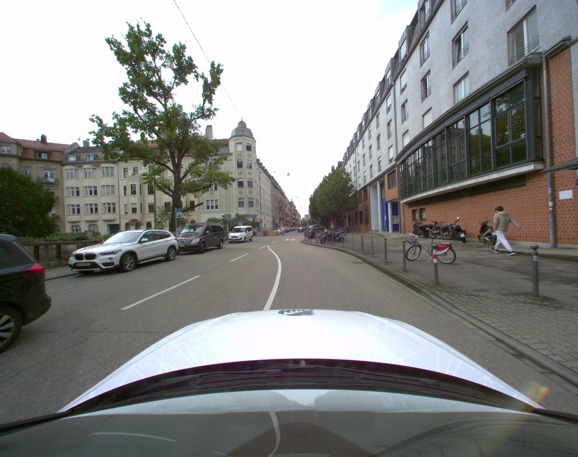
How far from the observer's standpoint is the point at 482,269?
19.5ft

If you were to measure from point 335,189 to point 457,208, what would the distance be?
19.6 meters

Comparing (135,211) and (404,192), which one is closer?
(404,192)

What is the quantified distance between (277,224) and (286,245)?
55.5 metres

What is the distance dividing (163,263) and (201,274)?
12.7 feet

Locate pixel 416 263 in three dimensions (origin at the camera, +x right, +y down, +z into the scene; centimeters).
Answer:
(422, 123, 737)

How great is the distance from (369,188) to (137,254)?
3047cm

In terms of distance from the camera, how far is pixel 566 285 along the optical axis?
424 cm

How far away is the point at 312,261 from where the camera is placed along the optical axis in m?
9.97

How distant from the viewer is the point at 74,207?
43.1m

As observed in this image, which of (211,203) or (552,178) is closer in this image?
(552,178)

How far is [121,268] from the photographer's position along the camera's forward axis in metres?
7.84

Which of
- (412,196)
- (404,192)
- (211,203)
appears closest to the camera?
(412,196)

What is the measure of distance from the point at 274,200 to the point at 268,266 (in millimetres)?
63058

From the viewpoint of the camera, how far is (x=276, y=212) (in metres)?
73.9

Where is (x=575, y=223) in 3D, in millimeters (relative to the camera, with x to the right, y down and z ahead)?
(9921, -116, 7585)

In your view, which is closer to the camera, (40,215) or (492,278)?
(492,278)

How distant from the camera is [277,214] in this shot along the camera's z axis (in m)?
74.7

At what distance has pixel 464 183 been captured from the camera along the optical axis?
38.4ft

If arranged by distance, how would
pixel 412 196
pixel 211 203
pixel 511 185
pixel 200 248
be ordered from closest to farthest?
pixel 511 185, pixel 200 248, pixel 412 196, pixel 211 203

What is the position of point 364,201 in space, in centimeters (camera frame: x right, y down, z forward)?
(1170, -419, 3531)

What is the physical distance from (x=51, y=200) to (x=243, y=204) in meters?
27.3

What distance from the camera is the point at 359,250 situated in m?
12.3
